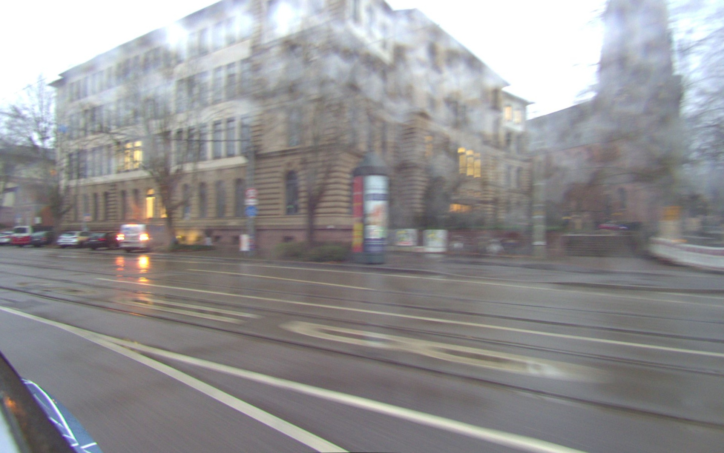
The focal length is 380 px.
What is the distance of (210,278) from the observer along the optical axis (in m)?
11.6

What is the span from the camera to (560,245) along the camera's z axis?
2081cm

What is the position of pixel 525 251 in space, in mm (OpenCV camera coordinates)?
(9736, 1448, 21645)

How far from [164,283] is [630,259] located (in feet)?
73.0

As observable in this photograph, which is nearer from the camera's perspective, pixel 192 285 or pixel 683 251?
pixel 192 285

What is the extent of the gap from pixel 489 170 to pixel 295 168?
25.6 meters

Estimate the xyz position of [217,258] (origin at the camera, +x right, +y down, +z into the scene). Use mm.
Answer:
(-7676, 1768, 20786)

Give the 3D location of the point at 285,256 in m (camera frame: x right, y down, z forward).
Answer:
(-3.51, 1.52, 18.66)

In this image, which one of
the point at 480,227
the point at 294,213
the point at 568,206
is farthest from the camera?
the point at 294,213

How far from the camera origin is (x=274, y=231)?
27152 mm

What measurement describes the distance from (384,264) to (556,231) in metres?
10.6

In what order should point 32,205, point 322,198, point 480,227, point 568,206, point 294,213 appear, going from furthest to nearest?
point 32,205, point 294,213, point 480,227, point 568,206, point 322,198

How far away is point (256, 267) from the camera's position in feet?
51.7

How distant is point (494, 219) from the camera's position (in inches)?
910

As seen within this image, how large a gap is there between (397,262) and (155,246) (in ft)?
61.8

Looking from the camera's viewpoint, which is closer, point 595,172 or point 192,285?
point 192,285

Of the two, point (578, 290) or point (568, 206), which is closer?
point (578, 290)

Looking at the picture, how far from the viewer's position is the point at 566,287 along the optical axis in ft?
31.9

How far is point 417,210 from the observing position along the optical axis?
1241 inches

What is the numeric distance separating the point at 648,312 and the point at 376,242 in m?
14.6

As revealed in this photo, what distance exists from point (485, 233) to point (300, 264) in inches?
462

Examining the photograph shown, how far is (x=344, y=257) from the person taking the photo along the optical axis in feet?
59.6

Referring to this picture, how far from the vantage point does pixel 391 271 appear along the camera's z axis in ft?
49.6
